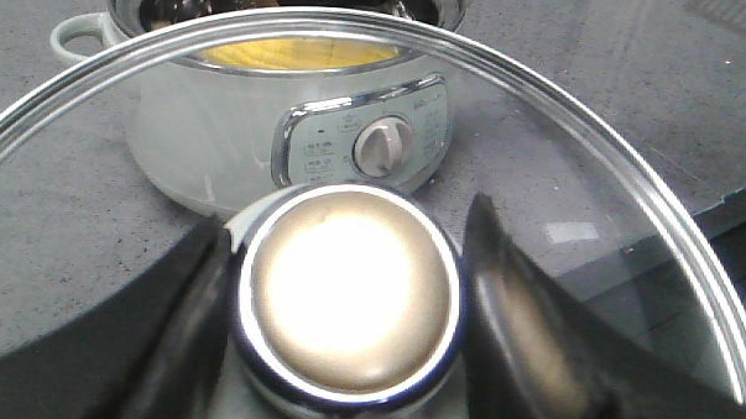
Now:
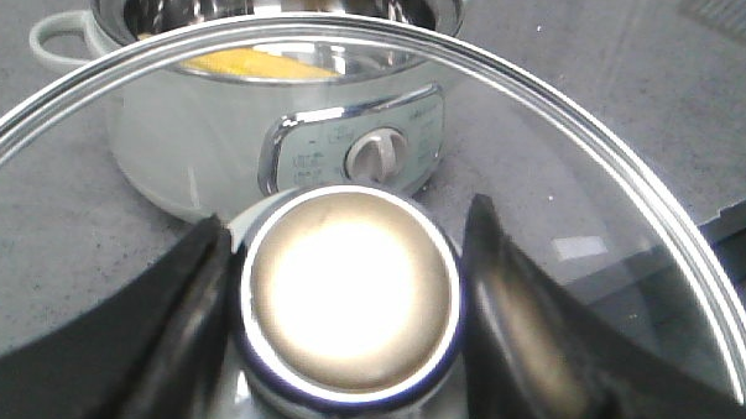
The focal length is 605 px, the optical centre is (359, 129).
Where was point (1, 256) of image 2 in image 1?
[26, 249]
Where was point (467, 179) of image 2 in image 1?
[473, 171]
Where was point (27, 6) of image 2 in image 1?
[45, 15]
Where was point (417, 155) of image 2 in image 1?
[423, 144]
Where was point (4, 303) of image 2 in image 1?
[29, 293]
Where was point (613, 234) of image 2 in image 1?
[618, 220]
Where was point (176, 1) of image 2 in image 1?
[189, 5]
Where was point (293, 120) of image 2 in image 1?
[302, 110]
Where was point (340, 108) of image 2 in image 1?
[347, 98]
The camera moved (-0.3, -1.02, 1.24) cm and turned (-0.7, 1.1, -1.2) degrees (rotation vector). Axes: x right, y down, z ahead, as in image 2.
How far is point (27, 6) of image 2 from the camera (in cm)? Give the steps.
Match in image 1: (45, 15)
Lens distortion: small
Without the rotation = (45, 15) rotated by (0.7, -1.1, 1.2) degrees = (32, -1)
Parallax in y = -1 - 6 = -7 px, too small to triangulate
Estimated depth ≈ 64.4 cm
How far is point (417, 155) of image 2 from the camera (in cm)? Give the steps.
Match in image 1: (423, 144)
Lens distortion: small
Without the rotation = (423, 144) rotated by (0.7, -1.1, 1.2) degrees = (411, 138)
Parallax in y = 138 - 155 = -17 px
Pixels from centre = 138 - 129 = 9 px
Depth = (focal length * move down - pixels from centre * move ahead) / parallax = (605 * (-1.02) - 9 * 1.24) / (-17) = (-617.1 - 11.16) / (-17) = -628.26 / (-17) = 37.0 cm
